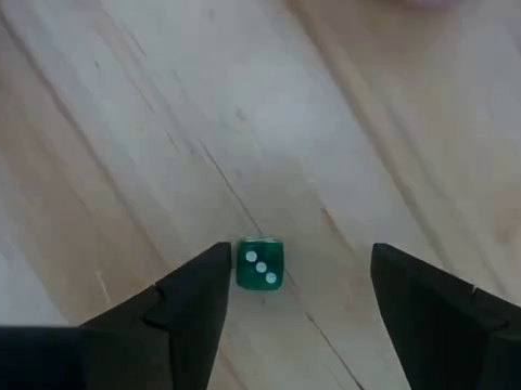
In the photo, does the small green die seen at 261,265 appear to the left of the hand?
Yes
